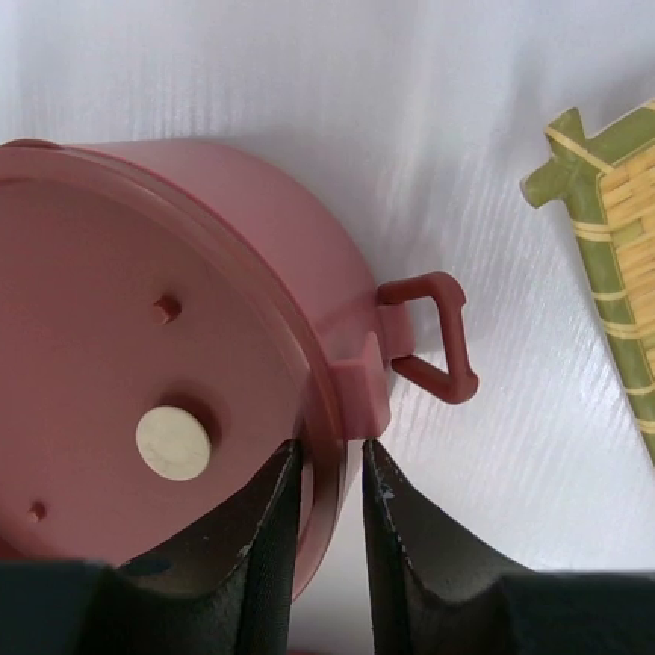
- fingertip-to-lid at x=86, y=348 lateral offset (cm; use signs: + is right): -6.4
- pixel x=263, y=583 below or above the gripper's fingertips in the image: below
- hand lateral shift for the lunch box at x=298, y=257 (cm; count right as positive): -0.7
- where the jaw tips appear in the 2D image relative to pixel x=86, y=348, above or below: below
